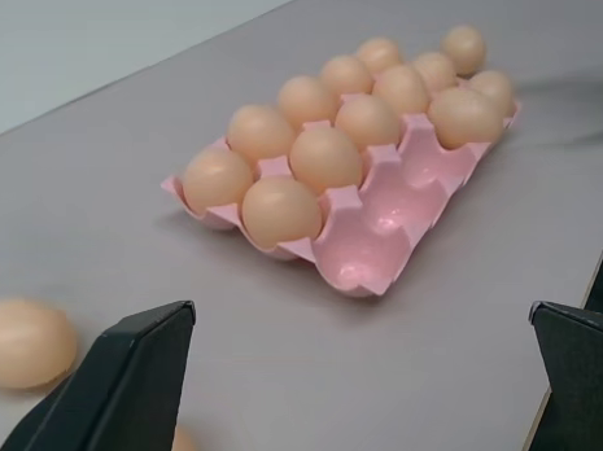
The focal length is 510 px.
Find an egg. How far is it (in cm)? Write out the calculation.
Position in the image: (11, 344)
Endpoints: (13, 300), (13, 388)
Apparent size = 388 - 300 = 88 px
Actual size ≈ 3.5 cm
Distance from the camera = focal length * actual size / apparent size = 510 * 3.5 / 88 = 20.3 cm
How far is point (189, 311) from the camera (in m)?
0.10
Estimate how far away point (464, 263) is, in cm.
28.5
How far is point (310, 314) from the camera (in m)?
0.25
